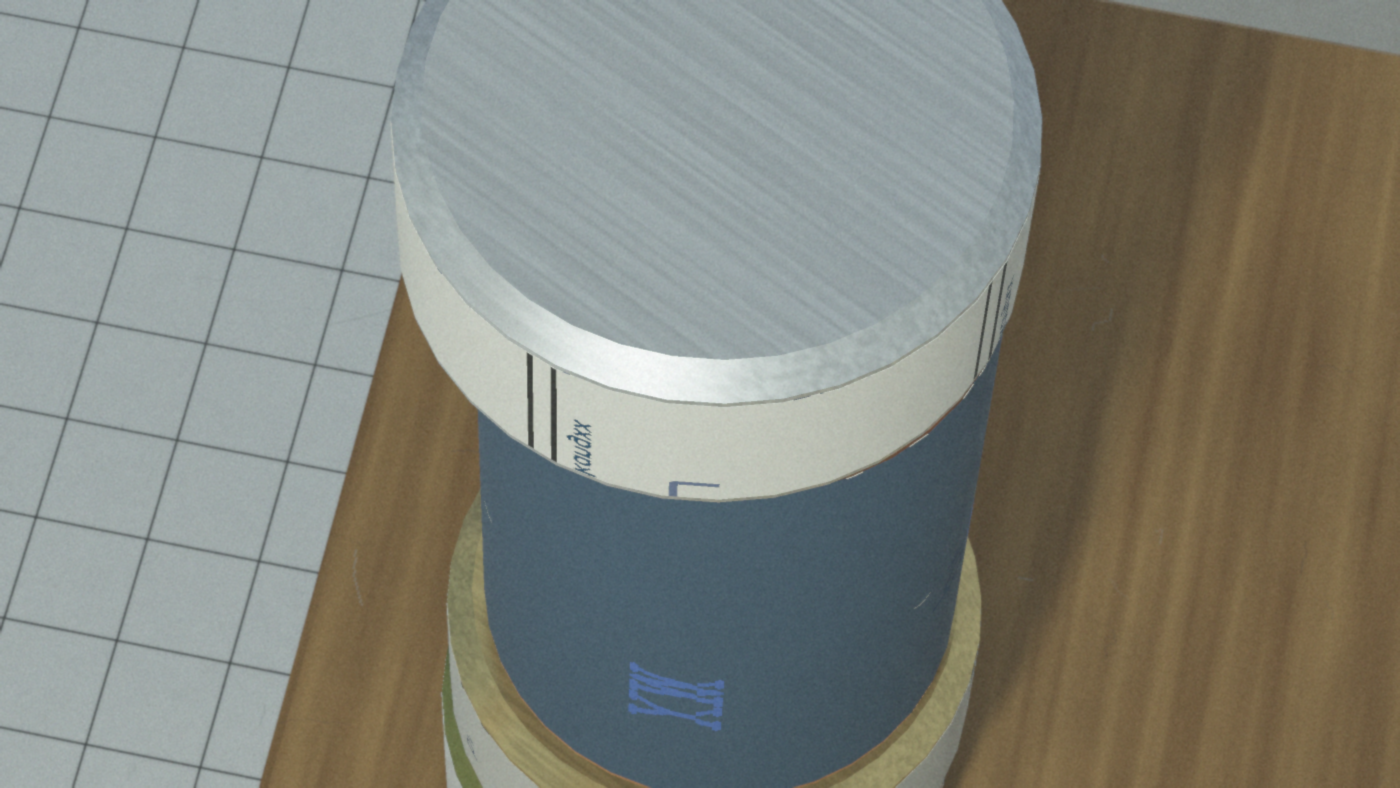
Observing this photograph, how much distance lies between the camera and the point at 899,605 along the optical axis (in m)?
0.649

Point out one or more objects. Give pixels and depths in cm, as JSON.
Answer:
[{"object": "can", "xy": [714, 225], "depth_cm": 57.2}]

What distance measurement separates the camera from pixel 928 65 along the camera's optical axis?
0.585m

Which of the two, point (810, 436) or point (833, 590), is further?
point (833, 590)

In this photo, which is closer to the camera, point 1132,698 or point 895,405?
point 895,405

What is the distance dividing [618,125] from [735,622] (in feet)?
0.286

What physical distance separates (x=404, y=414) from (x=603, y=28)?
0.226 m

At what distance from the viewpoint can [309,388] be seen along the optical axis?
5.235ft

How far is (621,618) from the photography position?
0.640 m

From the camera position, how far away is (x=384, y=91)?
5.436 feet

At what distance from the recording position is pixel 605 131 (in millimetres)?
578

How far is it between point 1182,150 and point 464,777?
7.69 inches

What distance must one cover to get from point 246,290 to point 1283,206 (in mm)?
831

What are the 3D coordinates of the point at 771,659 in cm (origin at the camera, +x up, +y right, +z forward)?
(-3.8, 1.0, 64.4)

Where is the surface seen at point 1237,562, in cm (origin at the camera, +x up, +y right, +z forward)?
(-3.0, 9.5, 79.2)

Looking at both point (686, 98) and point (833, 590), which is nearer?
point (686, 98)

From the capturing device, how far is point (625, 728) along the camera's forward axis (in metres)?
0.672

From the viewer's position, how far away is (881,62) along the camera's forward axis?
1.918ft
